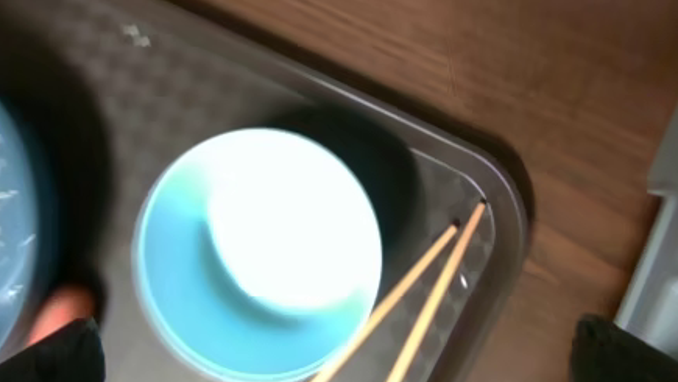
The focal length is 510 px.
[INFO] camera range gap the surface at (271, 240) over the surface at (619, 342): 20 cm.
[INFO] the surface at (198, 102) z distance from camera: 29 cm.
[INFO] real distance the surface at (357, 356) to the surface at (211, 245): 10 cm.
[INFO] the surface at (427, 147) depth value: 27 cm.
[INFO] distance from camera to the surface at (211, 245): 29 cm.
